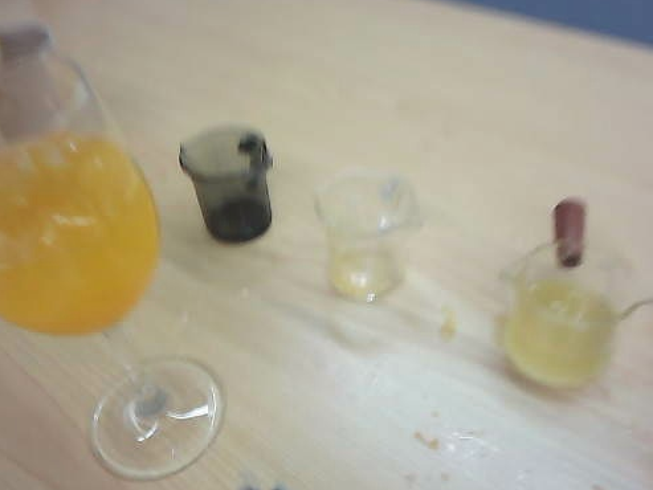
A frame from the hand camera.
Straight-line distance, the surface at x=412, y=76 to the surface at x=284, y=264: 25.7cm.
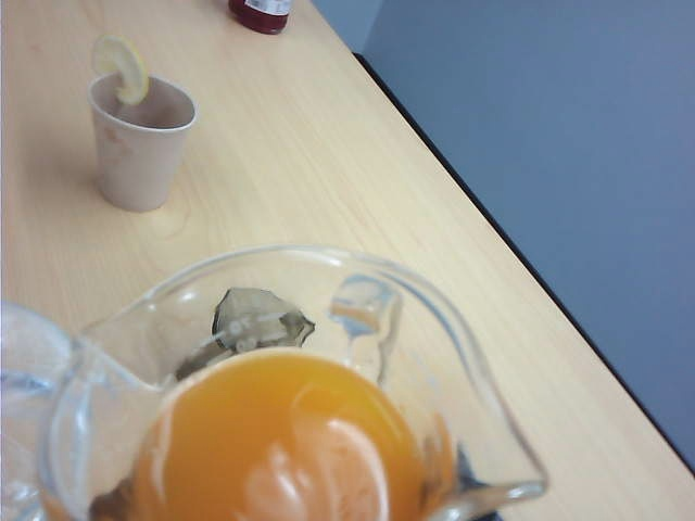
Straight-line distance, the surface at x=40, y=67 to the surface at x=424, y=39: 173.8cm.
